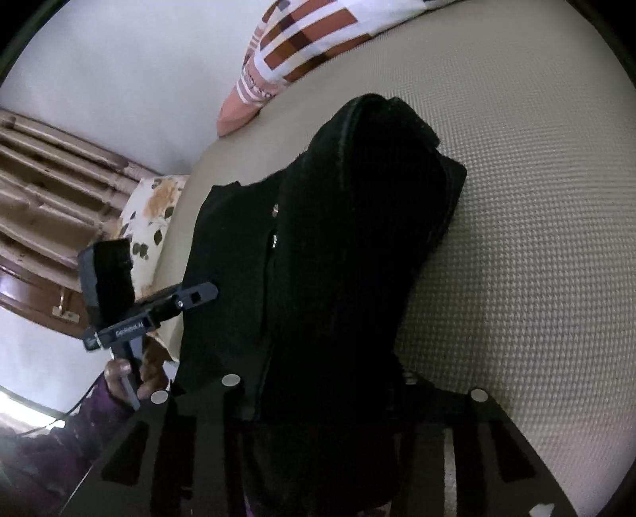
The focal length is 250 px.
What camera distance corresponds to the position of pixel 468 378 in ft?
0.252

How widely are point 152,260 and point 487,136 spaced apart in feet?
2.919

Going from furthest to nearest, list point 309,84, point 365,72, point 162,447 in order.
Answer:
point 309,84, point 365,72, point 162,447

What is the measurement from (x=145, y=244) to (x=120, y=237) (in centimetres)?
17.1

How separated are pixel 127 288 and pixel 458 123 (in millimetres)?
332

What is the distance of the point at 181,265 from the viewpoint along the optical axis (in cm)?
41.4

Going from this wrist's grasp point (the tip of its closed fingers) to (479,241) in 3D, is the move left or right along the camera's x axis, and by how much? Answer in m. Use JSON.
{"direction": "right", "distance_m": 0.073}

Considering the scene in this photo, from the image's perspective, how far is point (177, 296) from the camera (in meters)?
0.184

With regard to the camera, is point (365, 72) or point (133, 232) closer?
point (365, 72)

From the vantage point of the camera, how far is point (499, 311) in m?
0.077

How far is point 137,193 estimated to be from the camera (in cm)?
78.4

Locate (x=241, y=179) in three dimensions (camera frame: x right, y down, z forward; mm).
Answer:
(-108, -129, 321)

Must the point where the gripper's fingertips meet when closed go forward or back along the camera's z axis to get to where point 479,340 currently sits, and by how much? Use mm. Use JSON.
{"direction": "back", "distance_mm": 50}

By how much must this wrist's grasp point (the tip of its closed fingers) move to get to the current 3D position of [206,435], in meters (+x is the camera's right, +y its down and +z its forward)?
(-0.029, 0.005, -0.084)

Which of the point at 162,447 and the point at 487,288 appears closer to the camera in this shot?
the point at 162,447

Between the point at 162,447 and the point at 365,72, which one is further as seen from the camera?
the point at 365,72

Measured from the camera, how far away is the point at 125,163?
33.47 inches

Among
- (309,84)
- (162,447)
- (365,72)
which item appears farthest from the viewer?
(309,84)

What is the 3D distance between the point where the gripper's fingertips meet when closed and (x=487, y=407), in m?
0.094

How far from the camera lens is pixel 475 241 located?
0.300 feet

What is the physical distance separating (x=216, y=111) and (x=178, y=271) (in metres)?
0.590

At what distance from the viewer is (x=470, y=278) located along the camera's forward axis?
9.0 cm

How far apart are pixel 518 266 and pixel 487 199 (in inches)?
1.42

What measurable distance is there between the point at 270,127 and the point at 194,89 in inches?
20.37

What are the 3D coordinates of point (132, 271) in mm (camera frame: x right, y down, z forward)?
(-658, 9, 687)

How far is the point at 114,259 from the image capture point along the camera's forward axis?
7.52 inches

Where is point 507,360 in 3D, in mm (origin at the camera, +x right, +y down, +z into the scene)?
(76, 36, 68)
